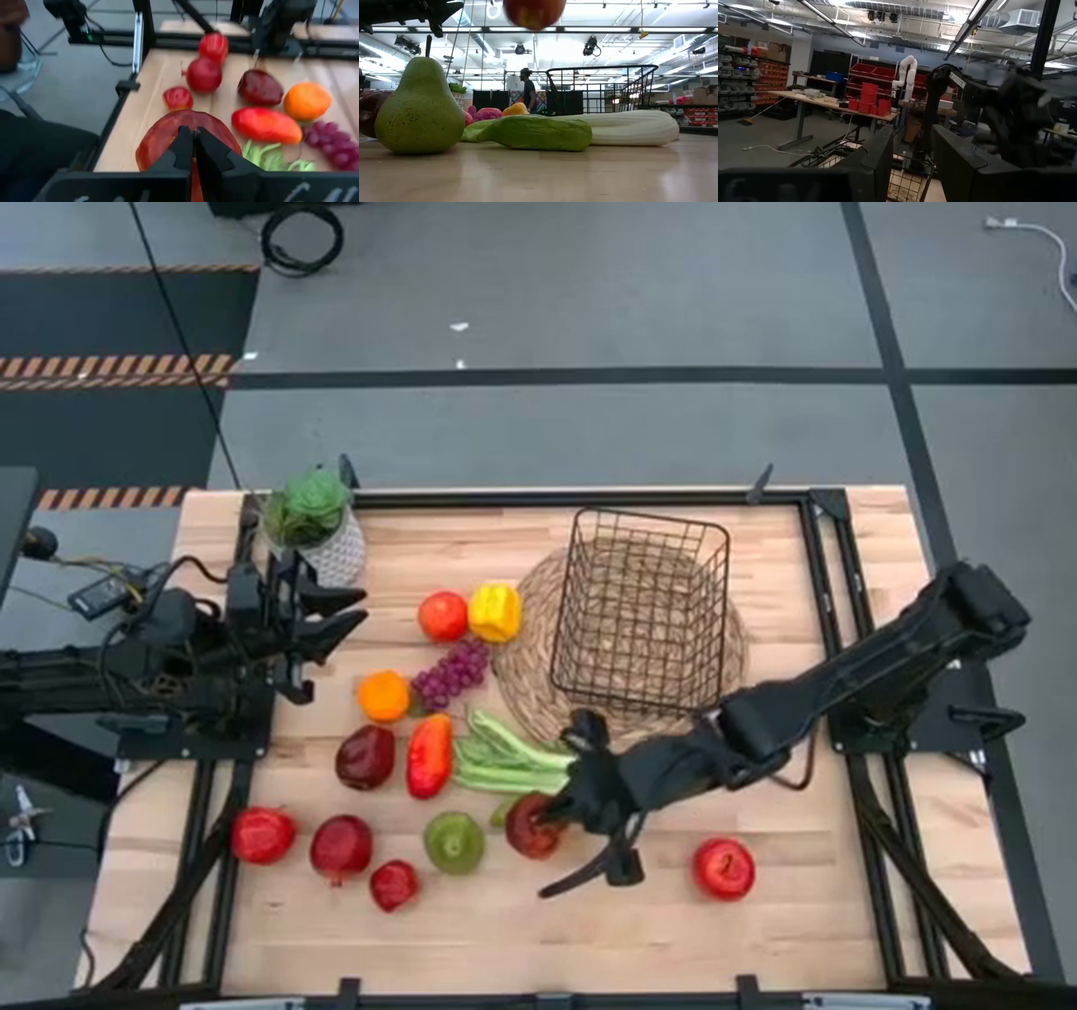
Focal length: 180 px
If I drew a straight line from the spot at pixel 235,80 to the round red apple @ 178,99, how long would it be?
~7.1 in
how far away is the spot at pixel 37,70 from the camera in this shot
That's 72.2 in.
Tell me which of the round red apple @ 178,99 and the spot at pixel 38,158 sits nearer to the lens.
The round red apple @ 178,99 is closer.
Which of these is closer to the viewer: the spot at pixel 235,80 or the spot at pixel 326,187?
The spot at pixel 326,187.
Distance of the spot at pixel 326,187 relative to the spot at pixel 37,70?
I get 92.3 in.
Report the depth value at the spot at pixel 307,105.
Estimated at 13.0 in.
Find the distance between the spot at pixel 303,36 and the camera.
Roughly 20.9 in.
